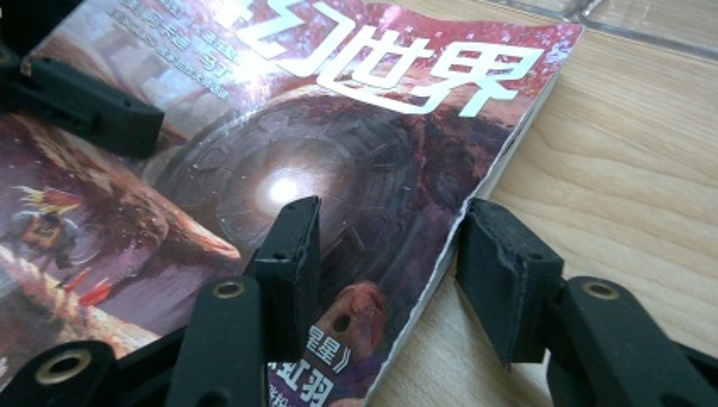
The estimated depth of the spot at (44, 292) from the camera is 109 mm.
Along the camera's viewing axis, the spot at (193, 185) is 136 mm out.
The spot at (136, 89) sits 154 mm from the camera.
